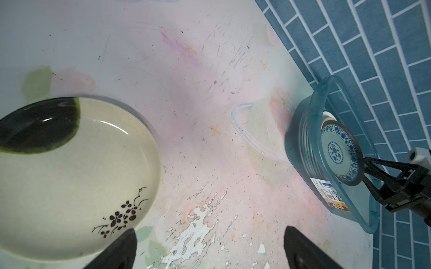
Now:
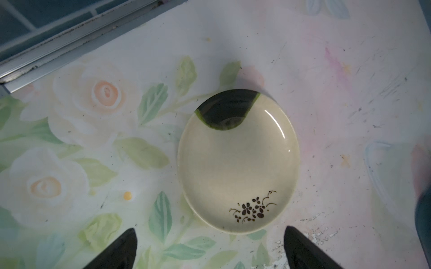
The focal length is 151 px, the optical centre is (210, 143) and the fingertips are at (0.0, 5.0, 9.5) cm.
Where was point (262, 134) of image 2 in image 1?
[109, 137]
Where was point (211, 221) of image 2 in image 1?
[63, 255]
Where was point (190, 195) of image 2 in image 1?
[15, 244]
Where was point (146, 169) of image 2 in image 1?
out of view
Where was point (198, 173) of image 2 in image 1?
[27, 212]
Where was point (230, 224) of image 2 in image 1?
[94, 245]
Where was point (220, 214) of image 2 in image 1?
[79, 240]
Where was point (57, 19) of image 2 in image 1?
out of view
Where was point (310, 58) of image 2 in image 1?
[147, 46]
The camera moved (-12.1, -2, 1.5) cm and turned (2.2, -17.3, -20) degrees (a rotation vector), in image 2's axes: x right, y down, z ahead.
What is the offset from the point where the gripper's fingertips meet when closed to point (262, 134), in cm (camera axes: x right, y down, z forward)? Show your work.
Match in image 1: (109, 137)
Lens distortion: small
Without the rotation = (109, 137) rotated by (-2.2, 17.3, 20) degrees = (171, 121)
Disparity in x = 171 - 262 = -91 px
Pixels from centre = 171 - 210 = -39 px
Depth = (focal length × move right - pixels from centre × move ahead) / disparity = (151 × (-12.1) - (-39) × 1.5) / (-91) = (-1827.1 - (-58.5)) / (-91) = -1768.6 / (-91) = 19.4 cm
Right of the camera = (x - centre x) × depth / focal length = (262 - 210) × 19.4 / 151 = 6.7 cm
Down from the camera = (y - centre y) × depth / focal length = (134 - 143) × 19.4 / 151 = -1.2 cm
Offset = (right, down, depth) - fingertips = (6.7, -1.2, 19.4) - (0.0, 5.0, 9.5) = (6.7, -6.2, 9.9) cm
Between the fingers? no
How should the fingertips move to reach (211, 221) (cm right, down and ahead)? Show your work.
Match in image 1: (63, 255)
Lens distortion: small
Without the rotation = (63, 255) rotated by (-2.2, 17.3, 20) degrees = (109, 199)
Disparity in x = 109 - 211 = -102 px
Pixels from centre = 109 - 210 = -101 px
Depth = (focal length × move right - pixels from centre × move ahead) / disparity = (151 × (-12.1) - (-101) × 1.5) / (-102) = (-1827.1 - (-151.5)) / (-102) = -1675.6 / (-102) = 16.4 cm
Right of the camera ≈ 0.1 cm
Down from the camera ≈ 7.9 cm
Offset = (right, down, depth) - fingertips = (0.1, 7.9, 16.4) - (0.0, 5.0, 9.5) = (0.1, 2.9, 6.9) cm
Between the fingers? no
